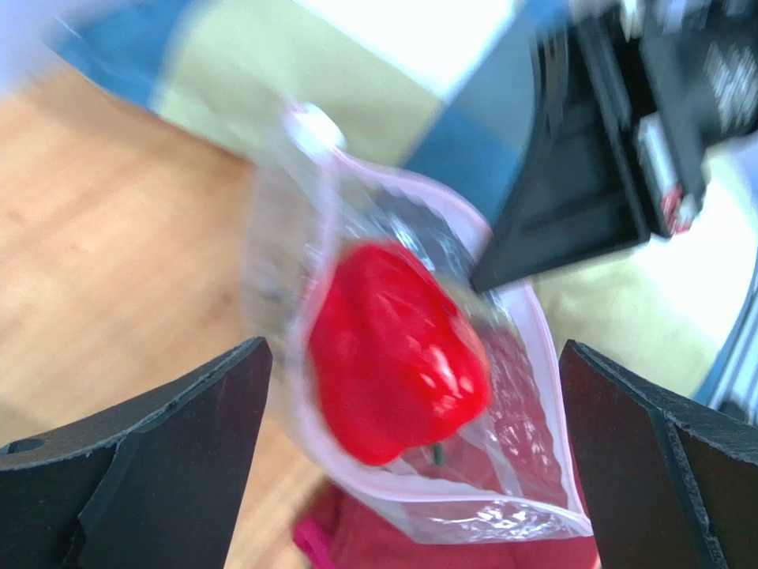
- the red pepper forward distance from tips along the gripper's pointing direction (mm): 29
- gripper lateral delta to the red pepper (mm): left 7
